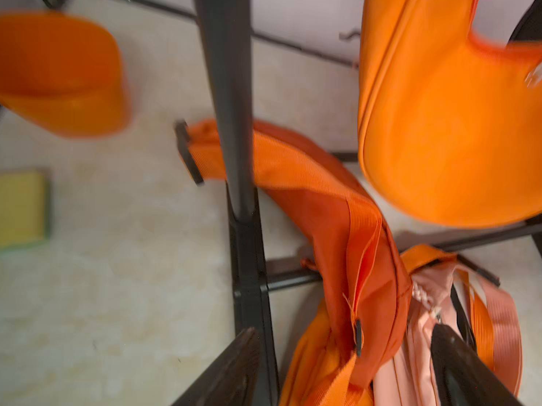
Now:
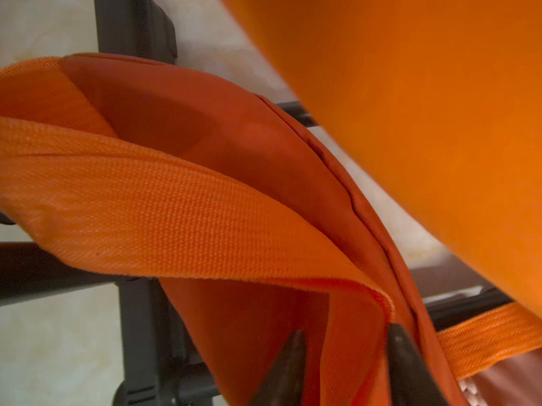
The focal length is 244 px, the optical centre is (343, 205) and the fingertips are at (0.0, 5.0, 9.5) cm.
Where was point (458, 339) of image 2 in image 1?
[404, 258]
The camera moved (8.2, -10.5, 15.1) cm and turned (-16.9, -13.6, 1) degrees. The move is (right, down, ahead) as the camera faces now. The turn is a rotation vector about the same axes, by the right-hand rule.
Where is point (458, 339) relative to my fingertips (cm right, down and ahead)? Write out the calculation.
In image 1: (404, 258)
Lens distortion: small
Corrected for the turn = (404, 258) rotated by (16.9, 13.6, -1) degrees = (469, 185)
Disparity in y = 185 - 339 = -154 px
Pixels from centre = 185 - 205 = -20 px
Depth = (focal length · move down - pixels from centre · move ahead) / disparity = (244 · (-10.5) - (-20) · 15.1) / (-154) = (-2562 - (-302)) / (-154) = -2260 / (-154) = 14.7 cm
Right of the camera ≈ 6.9 cm
Down from the camera ≈ 7.6 cm
Offset = (right, down, depth) - fingertips = (6.9, 7.6, 14.7) - (0.0, 5.0, 9.5) = (6.9, 2.6, 5.2) cm
Would closing now pinch that exact spot? no
